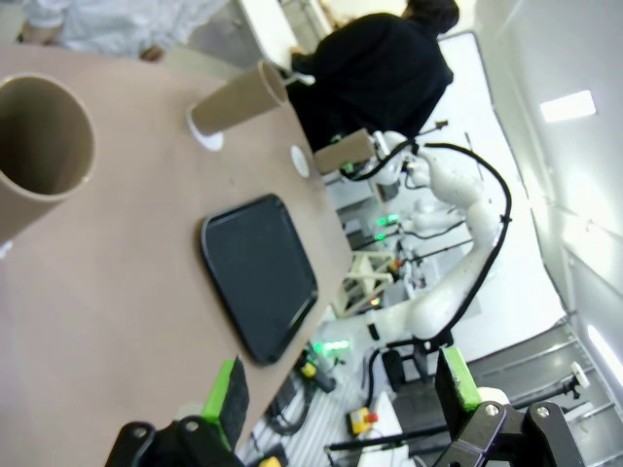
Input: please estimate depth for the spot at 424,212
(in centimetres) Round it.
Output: Its depth is about 240 cm.
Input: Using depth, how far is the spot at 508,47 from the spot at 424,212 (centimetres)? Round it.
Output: Straight line: 196 cm.
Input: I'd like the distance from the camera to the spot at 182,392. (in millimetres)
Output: It's about 384 mm away.
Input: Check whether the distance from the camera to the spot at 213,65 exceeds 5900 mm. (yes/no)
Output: No.
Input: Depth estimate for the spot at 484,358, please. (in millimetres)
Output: Approximately 3294 mm.
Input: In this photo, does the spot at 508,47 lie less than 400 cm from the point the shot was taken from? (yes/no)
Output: Yes.
